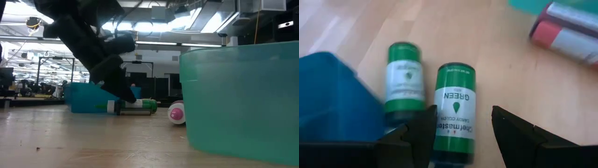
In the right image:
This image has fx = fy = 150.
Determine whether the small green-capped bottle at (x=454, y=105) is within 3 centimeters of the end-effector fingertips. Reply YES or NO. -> YES
